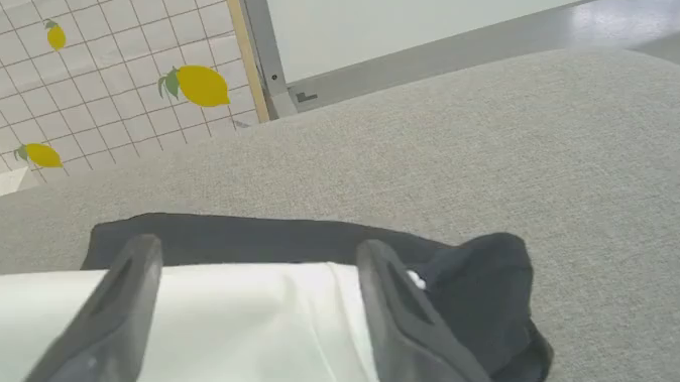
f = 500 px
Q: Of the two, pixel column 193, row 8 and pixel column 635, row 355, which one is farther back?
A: pixel column 193, row 8
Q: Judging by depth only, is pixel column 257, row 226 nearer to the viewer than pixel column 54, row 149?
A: yes
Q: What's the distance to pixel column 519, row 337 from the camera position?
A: 204 mm
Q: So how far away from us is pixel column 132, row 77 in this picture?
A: 772 mm
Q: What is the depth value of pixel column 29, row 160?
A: 810 mm
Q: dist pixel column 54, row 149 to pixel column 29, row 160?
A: 56 mm
